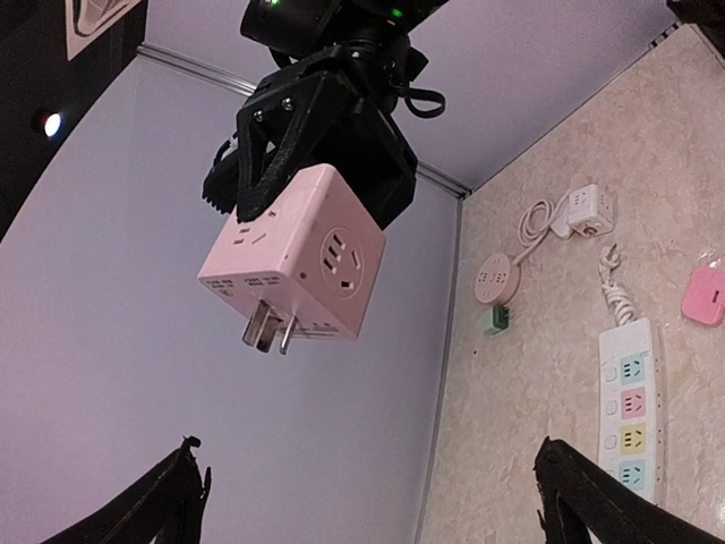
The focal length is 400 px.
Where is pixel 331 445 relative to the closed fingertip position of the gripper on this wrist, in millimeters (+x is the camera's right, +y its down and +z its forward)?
(-61, 268, 594)

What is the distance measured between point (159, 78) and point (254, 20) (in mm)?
762

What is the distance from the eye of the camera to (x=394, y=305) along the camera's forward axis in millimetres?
862

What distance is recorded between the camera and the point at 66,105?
92.83 inches

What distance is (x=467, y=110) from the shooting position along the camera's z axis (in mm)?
864

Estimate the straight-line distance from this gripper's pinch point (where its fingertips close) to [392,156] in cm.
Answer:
17.9

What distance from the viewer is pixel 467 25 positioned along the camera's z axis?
67.5 centimetres

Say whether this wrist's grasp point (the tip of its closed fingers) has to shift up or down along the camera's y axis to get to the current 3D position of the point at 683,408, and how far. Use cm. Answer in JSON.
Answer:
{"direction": "down", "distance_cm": 10.1}

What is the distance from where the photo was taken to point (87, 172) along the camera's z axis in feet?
2.17

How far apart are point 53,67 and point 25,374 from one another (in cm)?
287.2

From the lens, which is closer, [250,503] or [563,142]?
[250,503]

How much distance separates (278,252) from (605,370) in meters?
0.45

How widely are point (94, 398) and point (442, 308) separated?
742 mm

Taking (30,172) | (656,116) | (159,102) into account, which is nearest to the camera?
(656,116)

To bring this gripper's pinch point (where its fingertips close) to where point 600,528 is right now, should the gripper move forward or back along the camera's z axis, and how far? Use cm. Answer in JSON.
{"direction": "back", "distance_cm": 3.5}

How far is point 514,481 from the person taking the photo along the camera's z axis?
1.701 ft

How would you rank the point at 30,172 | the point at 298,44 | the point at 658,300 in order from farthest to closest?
the point at 30,172, the point at 658,300, the point at 298,44

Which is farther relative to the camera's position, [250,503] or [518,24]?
[518,24]

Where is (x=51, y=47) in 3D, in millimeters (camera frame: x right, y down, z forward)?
(-2262, -1632, 1942)

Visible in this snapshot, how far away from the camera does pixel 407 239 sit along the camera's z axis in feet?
3.10

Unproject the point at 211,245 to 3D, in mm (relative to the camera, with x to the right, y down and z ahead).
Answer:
(-292, -52, 730)

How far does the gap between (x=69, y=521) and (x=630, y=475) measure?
0.80 m

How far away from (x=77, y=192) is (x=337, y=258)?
744 mm

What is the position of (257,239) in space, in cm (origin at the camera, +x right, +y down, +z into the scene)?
(-4.4, -1.4, 16.3)

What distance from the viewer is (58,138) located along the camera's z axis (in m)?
2.37

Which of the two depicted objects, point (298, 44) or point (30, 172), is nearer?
point (298, 44)

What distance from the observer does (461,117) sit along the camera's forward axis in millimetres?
886
